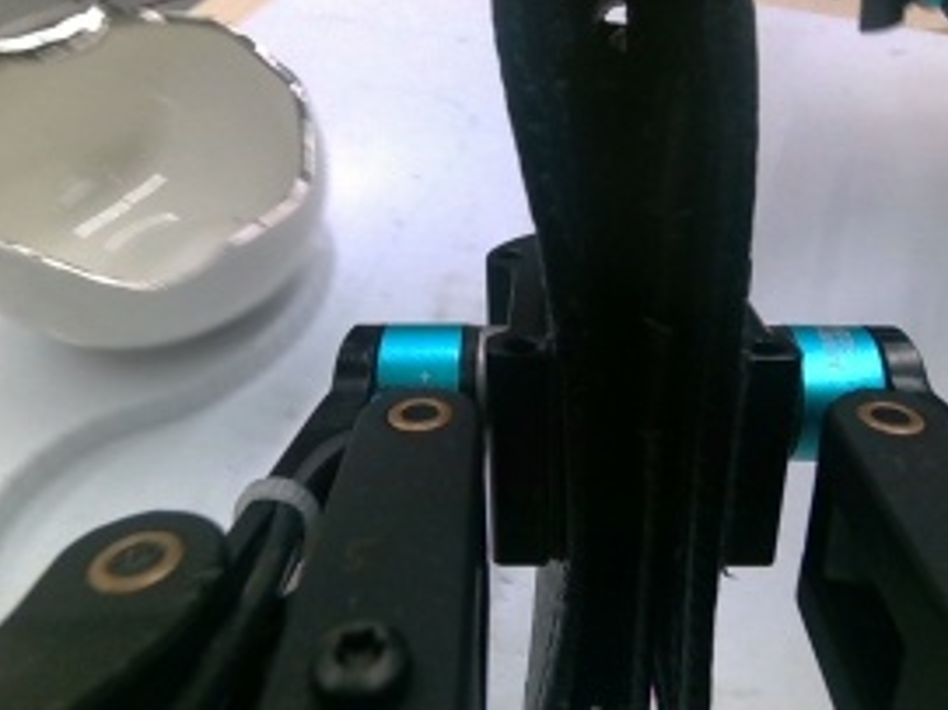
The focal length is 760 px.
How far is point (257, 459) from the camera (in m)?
0.283
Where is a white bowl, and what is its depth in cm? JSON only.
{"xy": [117, 138], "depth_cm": 31.6}
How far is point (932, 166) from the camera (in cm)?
41.7
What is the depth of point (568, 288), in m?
0.078
